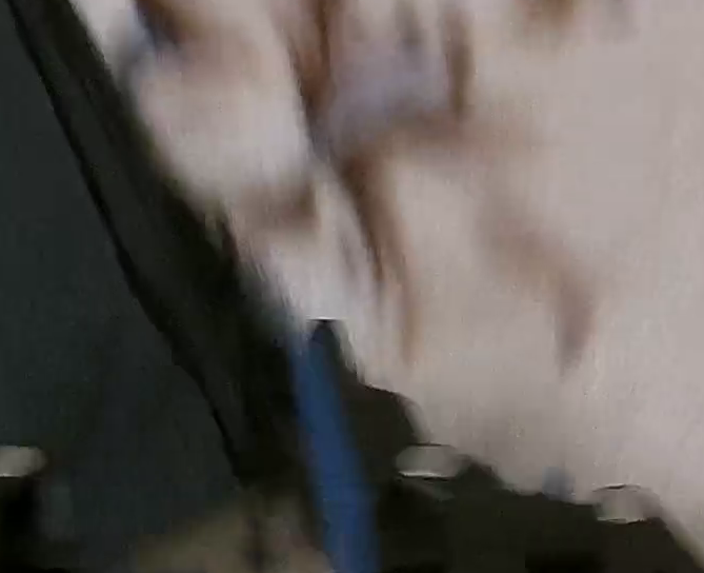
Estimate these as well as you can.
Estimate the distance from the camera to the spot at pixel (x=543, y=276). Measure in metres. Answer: The depth at the spot at pixel (x=543, y=276) is 0.131 meters.
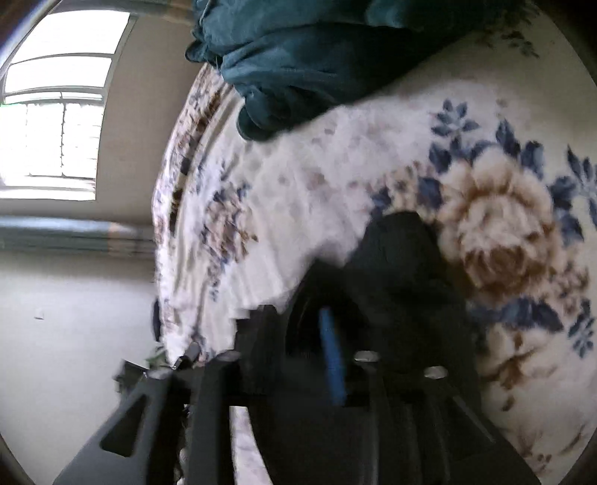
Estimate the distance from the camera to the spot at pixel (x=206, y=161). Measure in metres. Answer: The depth at the spot at pixel (x=206, y=161) is 0.474 meters.
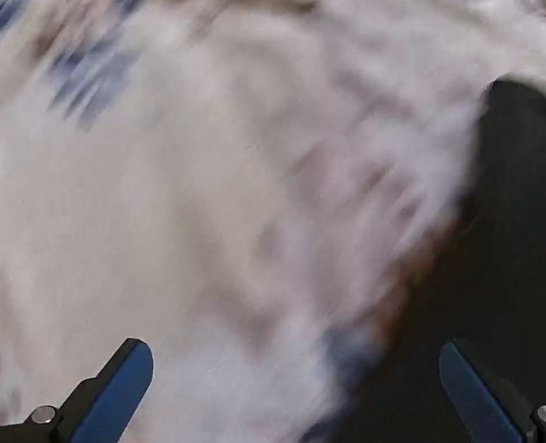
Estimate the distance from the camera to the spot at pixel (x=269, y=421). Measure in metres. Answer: The depth at the spot at pixel (x=269, y=421) is 0.158 meters.
